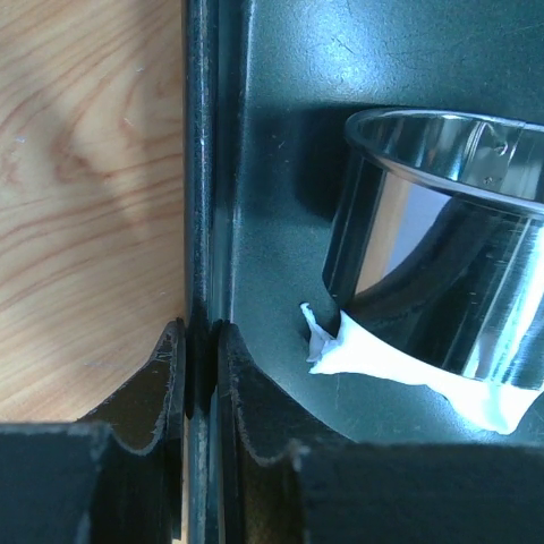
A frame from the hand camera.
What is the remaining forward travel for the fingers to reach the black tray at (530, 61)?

roughly 40 mm

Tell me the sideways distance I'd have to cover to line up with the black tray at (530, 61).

right 84 mm

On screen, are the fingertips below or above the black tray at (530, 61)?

below

